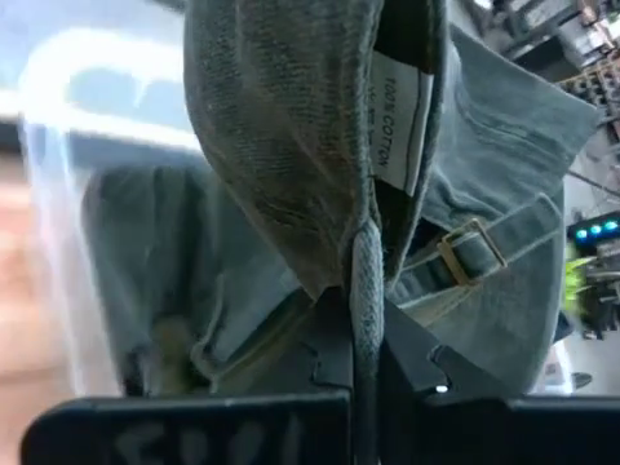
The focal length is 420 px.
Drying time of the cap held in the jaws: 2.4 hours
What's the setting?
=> A cluttered indoor workspace
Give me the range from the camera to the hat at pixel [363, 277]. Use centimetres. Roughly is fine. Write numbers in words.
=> nine centimetres
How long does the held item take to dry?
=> 2.4 hours
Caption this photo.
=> A black gripper pinches a grey-green cotton cap, with more similar fabric behind it.
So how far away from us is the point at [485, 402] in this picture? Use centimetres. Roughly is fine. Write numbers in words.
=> four centimetres
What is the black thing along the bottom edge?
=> It's the gripper, with its jaws closed on some fabric.
